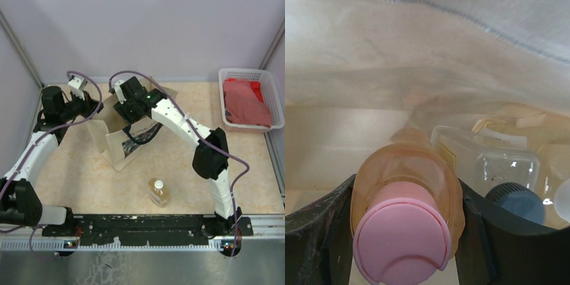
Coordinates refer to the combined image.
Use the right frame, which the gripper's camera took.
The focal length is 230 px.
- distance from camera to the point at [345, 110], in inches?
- 10.8 in
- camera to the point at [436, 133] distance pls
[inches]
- 11.3 in
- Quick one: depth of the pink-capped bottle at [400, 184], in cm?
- 9.2 cm
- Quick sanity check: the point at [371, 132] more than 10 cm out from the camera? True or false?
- True
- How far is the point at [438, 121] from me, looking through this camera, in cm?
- 29.8 cm
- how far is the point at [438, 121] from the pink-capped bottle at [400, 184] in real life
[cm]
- 21.2 cm
